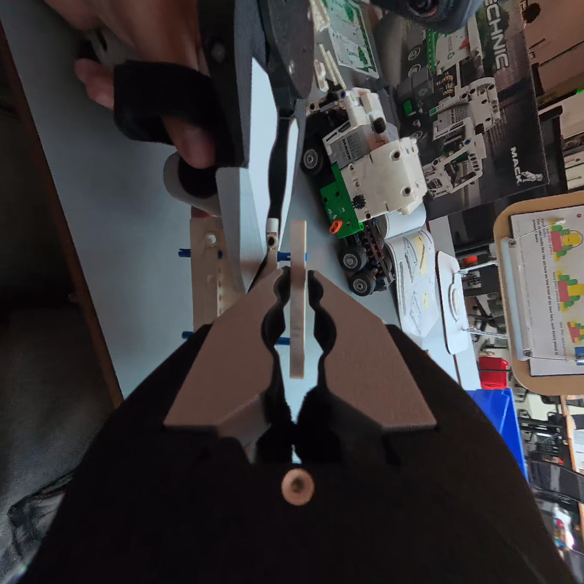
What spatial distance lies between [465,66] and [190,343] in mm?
578

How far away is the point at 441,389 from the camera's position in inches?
2.75

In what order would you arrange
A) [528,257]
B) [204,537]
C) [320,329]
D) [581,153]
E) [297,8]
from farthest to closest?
[581,153] → [528,257] → [297,8] → [320,329] → [204,537]

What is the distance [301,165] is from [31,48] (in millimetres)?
204

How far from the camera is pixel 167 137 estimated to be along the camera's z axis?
13.6 centimetres

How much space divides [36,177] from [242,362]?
0.298 m

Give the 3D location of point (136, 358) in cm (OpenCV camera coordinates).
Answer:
(-9.1, 4.0, 16.2)

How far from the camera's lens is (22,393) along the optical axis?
0.666ft

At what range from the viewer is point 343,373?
0.075 meters

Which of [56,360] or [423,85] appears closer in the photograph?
[56,360]

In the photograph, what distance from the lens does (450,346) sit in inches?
21.98

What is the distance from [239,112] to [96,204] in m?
0.108

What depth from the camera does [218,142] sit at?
4.59 inches

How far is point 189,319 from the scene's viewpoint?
0.615ft

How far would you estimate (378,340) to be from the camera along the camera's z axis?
87 mm

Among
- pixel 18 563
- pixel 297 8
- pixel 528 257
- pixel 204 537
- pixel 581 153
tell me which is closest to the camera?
pixel 204 537

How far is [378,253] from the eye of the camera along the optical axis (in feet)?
1.079

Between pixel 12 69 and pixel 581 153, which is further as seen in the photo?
pixel 581 153

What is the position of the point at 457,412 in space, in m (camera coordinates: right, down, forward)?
(0.041, 0.030, 0.064)

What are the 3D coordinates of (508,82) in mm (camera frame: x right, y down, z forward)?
(318, -305, 393)

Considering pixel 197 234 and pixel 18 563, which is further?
pixel 18 563

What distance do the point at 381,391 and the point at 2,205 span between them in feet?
1.059
